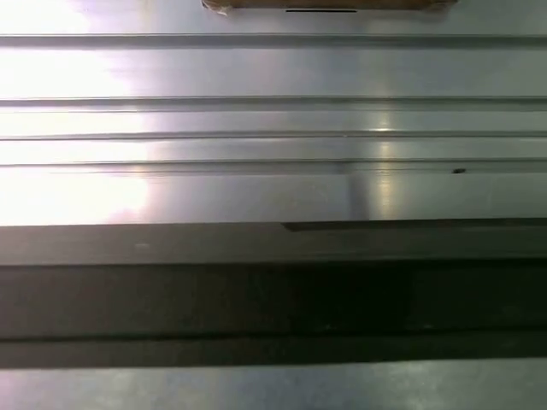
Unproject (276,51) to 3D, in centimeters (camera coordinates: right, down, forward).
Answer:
(0.3, -9.8, 21.1)

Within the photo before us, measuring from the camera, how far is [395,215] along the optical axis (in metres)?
0.227

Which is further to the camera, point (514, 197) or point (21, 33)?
point (514, 197)

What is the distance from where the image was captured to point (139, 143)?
216 millimetres

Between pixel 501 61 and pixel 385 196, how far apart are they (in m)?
0.113

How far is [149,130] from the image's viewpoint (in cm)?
21.4

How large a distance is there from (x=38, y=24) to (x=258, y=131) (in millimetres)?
152

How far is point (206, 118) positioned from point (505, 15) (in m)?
0.202

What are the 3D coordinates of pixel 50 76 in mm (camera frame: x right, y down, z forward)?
(-137, -82, 209)

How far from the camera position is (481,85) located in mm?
216

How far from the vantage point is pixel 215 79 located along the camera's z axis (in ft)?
0.691

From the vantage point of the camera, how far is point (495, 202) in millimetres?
228

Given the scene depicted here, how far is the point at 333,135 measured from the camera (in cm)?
22.0

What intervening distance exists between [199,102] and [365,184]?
0.393ft

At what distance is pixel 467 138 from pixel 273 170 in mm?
131

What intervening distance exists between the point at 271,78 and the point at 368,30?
69 mm

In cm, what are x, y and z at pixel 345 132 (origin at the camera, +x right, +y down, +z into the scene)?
(4.8, -4.9, 22.0)

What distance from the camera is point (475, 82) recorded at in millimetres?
216

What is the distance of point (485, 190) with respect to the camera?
228 millimetres
